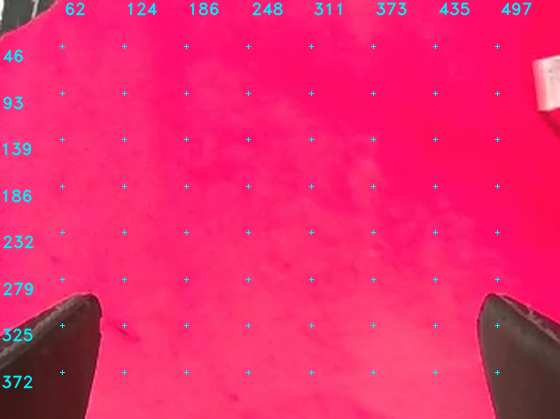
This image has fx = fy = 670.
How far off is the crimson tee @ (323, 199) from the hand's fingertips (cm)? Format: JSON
{"result_cm": 25.7}
